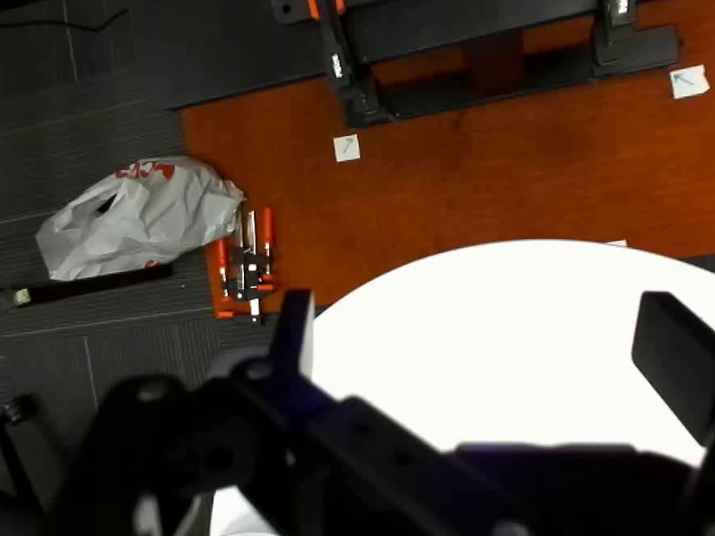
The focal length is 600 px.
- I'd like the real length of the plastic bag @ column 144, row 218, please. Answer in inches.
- Approx. 15.7 inches
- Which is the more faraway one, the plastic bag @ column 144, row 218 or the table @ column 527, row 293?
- The plastic bag
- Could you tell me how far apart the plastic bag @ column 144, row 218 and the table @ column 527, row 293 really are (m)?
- Approx. 0.877 meters
